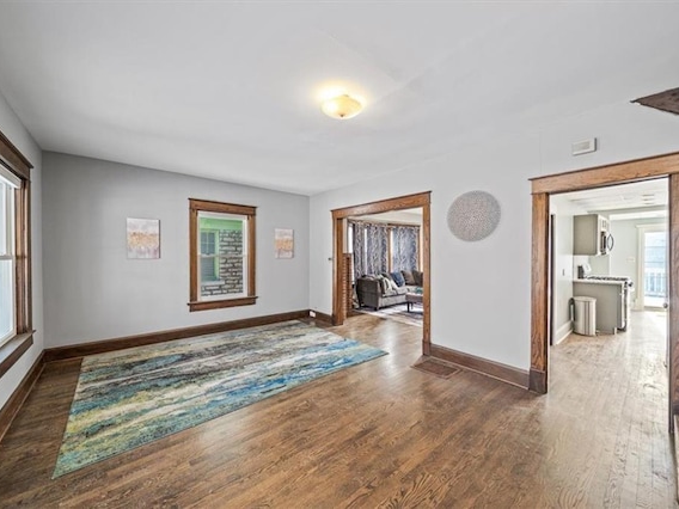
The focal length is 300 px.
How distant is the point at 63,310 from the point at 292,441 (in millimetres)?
3571

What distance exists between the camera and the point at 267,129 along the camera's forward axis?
299 cm

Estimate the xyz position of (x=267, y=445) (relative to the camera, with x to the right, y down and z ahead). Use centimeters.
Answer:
(-52, 136, 213)

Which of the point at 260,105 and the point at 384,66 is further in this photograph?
the point at 260,105

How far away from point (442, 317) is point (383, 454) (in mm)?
2181

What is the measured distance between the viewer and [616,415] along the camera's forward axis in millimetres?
2597

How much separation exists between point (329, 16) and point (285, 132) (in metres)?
1.57

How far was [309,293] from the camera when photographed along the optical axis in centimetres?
633

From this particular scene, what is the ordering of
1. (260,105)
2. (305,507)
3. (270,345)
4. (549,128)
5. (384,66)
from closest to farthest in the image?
1. (305,507)
2. (384,66)
3. (260,105)
4. (549,128)
5. (270,345)

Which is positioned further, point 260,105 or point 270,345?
point 270,345

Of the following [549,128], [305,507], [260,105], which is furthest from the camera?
[549,128]

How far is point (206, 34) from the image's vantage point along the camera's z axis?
5.52 feet

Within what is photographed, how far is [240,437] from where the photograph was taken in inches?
86.9

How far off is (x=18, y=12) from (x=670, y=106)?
4.18 meters

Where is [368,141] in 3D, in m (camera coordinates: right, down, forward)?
(0.31, -1.25, 3.36)

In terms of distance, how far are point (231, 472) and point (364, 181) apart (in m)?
4.31

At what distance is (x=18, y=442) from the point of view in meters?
2.08

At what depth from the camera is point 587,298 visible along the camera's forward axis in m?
5.25

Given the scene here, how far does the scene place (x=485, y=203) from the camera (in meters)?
3.44

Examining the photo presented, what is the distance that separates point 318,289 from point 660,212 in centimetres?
761

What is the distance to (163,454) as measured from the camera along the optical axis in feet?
6.58

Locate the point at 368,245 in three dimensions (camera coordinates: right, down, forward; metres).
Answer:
(0.80, -0.26, 8.59)

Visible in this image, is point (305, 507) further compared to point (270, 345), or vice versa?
point (270, 345)
